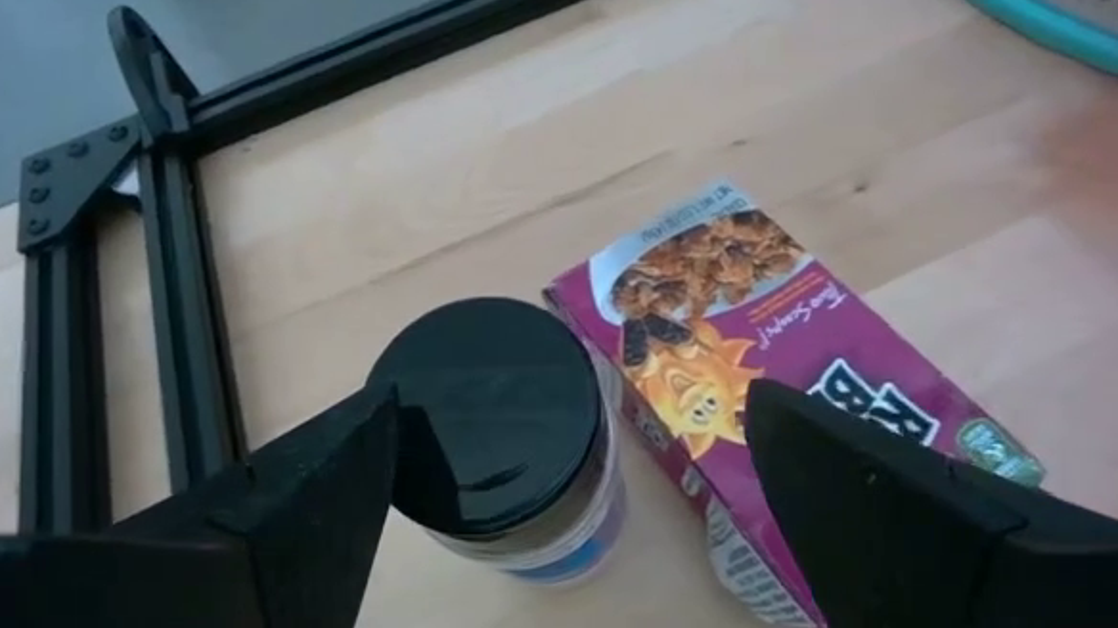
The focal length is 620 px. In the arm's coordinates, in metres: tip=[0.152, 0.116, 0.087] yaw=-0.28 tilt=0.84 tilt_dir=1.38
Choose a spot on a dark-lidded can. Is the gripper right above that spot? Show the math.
Dark-lidded can: at (508, 475)
Where the gripper would land: (567, 400)
Offset right in the image ≈ -0.010 m
Offset up in the image ≈ -0.013 m
Image right, in the arm's axes = (cos(yaw), sin(yaw)) = (cos(-0.28), sin(-0.28)) = (0.961, -0.276)
Image up, in the arm's axes = (-sin(yaw), cos(yaw)) = (0.276, 0.961)
Move = offset right × image right + offset up × image up = -0.010 × (0.961, -0.276) + (-0.013) × (0.276, 0.961) = (-0.013, -0.010) m
Goal = tip + move = (0.152, 0.116) + (-0.013, -0.010) = (0.139, 0.106) m
Distance to move = √((-0.013)² + (-0.010)²) = 0.016 m
Lined up (within 0.02 m)? 0.016 < 0.02, so yes
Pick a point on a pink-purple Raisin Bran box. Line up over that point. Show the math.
Pink-purple Raisin Bran box: at (707, 305)
Where the gripper would land: (567, 400)
Offset right in the image ≈ 0.043 m
Offset up in the image ≈ 0.050 m
Image right, in the arm's axes = (cos(yaw), sin(yaw)) = (cos(-0.28), sin(-0.28)) = (0.961, -0.276)
Image up, in the arm's axes = (-sin(yaw), cos(yaw)) = (0.276, 0.961)
Move = offset right × image right + offset up × image up = 0.043 × (0.961, -0.276) + 0.050 × (0.276, 0.961) = (0.055, 0.036) m
Goal = tip + move = (0.152, 0.116) + (0.055, 0.036) = (0.207, 0.152) m
Distance to move = √(0.055² + 0.036²) = 0.066 m
Lined up before the move (within 0.02 m)? 0.066 ≥ 0.02, so no
